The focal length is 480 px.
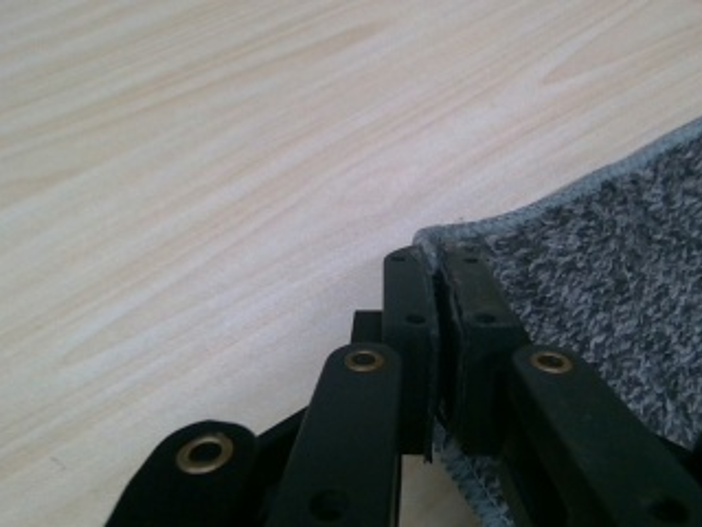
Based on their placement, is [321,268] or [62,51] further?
[62,51]

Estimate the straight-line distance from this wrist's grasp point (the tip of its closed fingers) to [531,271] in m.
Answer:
0.032

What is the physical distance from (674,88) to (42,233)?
0.223 metres

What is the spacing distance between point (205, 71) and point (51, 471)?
0.460 ft

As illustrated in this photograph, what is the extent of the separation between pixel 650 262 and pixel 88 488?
160 mm

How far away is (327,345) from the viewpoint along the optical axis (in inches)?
5.49

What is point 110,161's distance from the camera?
173 mm

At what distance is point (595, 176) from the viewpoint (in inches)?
5.87

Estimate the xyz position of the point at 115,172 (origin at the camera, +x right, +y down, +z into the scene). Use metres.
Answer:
(-0.081, -0.031, 0.171)

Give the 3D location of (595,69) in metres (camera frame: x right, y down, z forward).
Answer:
(0.090, -0.071, 0.166)

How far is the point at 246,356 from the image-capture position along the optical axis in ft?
0.462

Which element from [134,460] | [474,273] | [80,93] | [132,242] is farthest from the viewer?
[80,93]

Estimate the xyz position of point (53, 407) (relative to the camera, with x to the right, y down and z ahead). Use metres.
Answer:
(-0.084, 0.041, 0.142)

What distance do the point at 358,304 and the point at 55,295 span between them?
9.5 cm

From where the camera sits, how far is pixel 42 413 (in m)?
0.142

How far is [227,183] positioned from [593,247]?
0.383 feet

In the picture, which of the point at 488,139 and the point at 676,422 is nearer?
the point at 676,422

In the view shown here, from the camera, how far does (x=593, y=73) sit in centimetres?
16.6

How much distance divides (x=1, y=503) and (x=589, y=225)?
0.584 feet

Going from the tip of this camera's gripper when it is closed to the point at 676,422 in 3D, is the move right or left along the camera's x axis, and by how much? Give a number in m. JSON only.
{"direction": "right", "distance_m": 0.052}

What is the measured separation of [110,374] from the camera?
0.471ft

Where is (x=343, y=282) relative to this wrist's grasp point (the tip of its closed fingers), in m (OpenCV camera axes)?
(-0.021, -0.002, 0.034)

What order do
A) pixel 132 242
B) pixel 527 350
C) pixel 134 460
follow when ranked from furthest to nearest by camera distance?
pixel 132 242, pixel 134 460, pixel 527 350

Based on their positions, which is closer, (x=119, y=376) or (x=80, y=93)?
(x=119, y=376)

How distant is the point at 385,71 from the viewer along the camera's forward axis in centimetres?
17.6

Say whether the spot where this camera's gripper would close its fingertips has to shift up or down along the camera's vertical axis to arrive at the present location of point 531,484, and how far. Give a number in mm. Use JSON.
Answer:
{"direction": "down", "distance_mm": 24}

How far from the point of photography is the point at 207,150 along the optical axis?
170 mm
